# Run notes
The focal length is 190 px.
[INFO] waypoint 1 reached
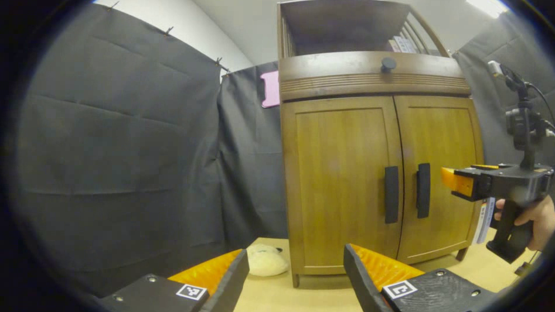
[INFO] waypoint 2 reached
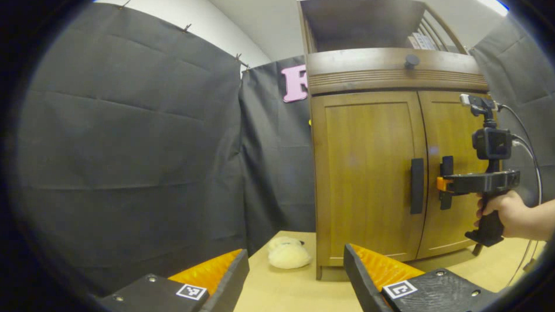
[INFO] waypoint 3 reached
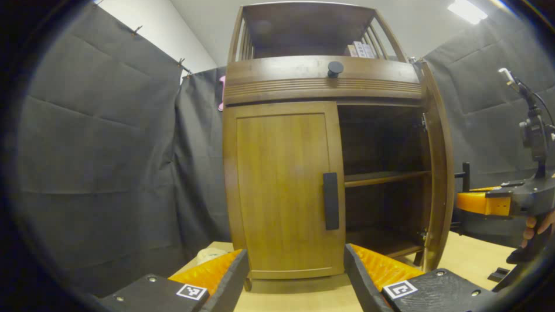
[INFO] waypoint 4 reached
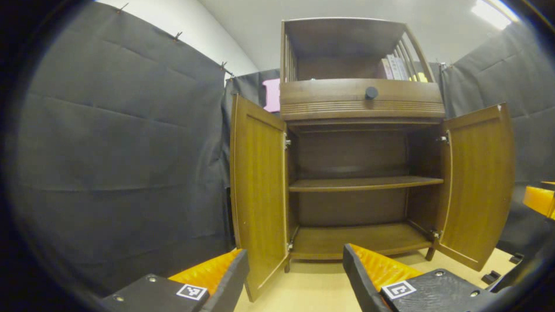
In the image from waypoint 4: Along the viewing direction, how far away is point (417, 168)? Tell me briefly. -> Approximately 0.710m.
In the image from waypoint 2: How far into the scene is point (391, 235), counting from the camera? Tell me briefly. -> It's about 0.354m away.
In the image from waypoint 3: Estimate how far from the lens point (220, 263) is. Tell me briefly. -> It's 0.110m away.
